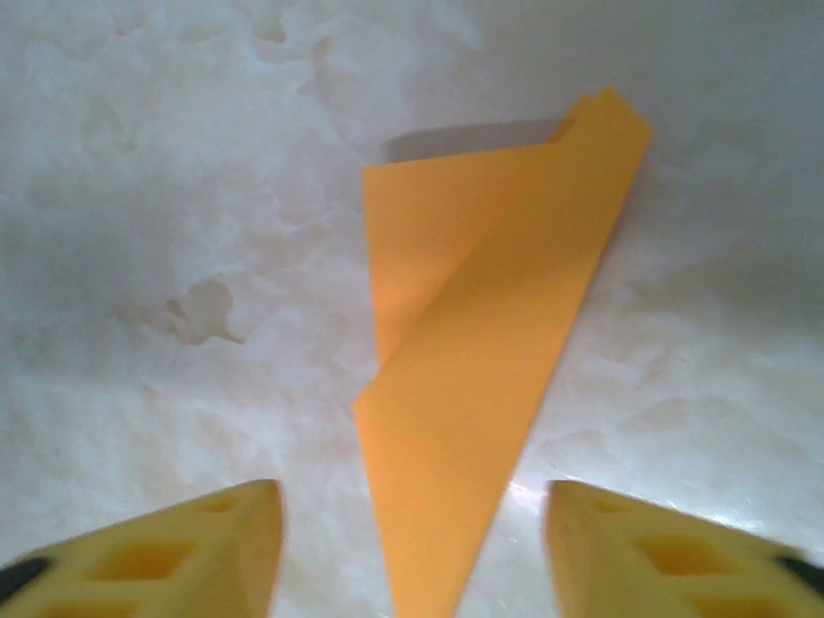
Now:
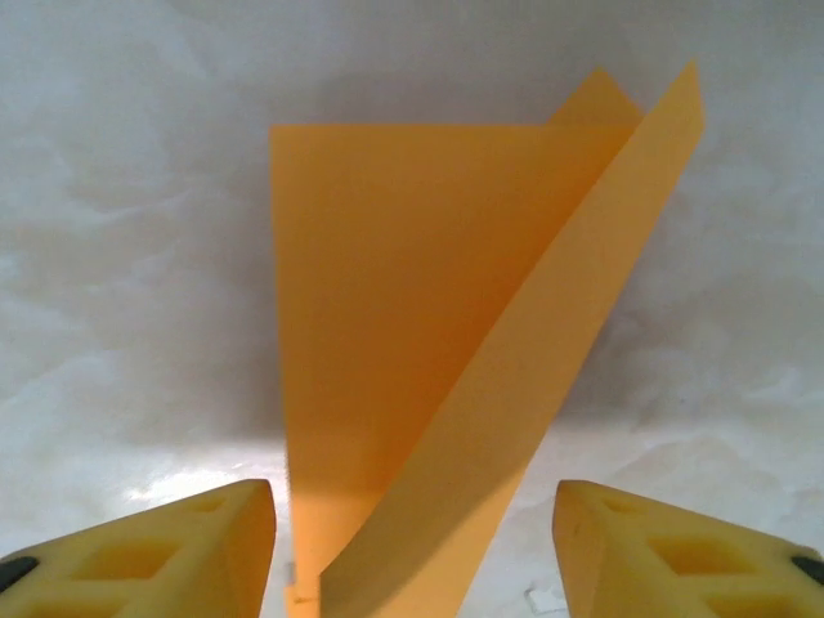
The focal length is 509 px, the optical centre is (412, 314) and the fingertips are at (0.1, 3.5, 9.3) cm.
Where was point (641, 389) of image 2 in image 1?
[645, 348]
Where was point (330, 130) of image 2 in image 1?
[394, 168]
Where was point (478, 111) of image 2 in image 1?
[498, 142]
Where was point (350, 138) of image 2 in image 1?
[405, 172]
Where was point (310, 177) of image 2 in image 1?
[384, 196]
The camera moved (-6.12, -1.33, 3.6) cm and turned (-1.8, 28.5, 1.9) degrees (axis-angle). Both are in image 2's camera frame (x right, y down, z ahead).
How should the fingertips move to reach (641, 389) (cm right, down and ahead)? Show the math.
Same point in image 1: (645, 348)
Lens distortion: small
Without the rotation = (645, 348) rotated by (1.8, -28.5, -1.9) degrees = (378, 326)
Shift in x = 378 - 641 = -263 px
Pixels from centre = 378 - 412 = -34 px
Depth = (focal length * move right - pixels from centre * move ahead) / shift = (509 * (-6.12) - (-34) * 3.6) / (-263) = (-3115.08 - (-122.4)) / (-263) = -2992.68 / (-263) = 11.4 cm
Right of the camera = (x - centre x) * depth / focal length = (641 - 412) * 11.4 / 509 = 5.1 cm
Down from the camera = (y - centre y) * depth / focal length = (389 - 314) * 11.4 / 509 = 1.7 cm
From the fingertips = (right, down, depth) - fingertips = (5.1, 1.7, 11.4) - (0.1, 3.5, 9.3) = (5.0, -1.8, 2.1) cm
Between the fingers? no
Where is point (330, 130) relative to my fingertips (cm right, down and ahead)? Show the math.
Same point in image 1: (394, 168)
Lens distortion: small
Without the rotation = (394, 168) rotated by (1.8, -28.5, -1.9) degrees = (104, 130)
Shift in x = 104 - 330 = -226 px
Pixels from centre = 104 - 412 = -308 px
Depth = (focal length * move right - pixels from centre * move ahead) / shift = (509 * (-6.12) - (-308) * 3.6) / (-226) = (-3115.08 - (-1108.8)) / (-226) = -2006.28 / (-226) = 8.9 cm
Right of the camera = (x - centre x) * depth / focal length = (330 - 412) * 8.9 / 509 = -1.4 cm
Down from the camera = (y - centre y) * depth / focal length = (130 - 314) * 8.9 / 509 = -3.2 cm
From the fingertips = (right, down, depth) - fingertips = (-1.4, -3.2, 8.9) - (0.1, 3.5, 9.3) = (-1.5, -6.7, -0.4) cm
Between the fingers? no
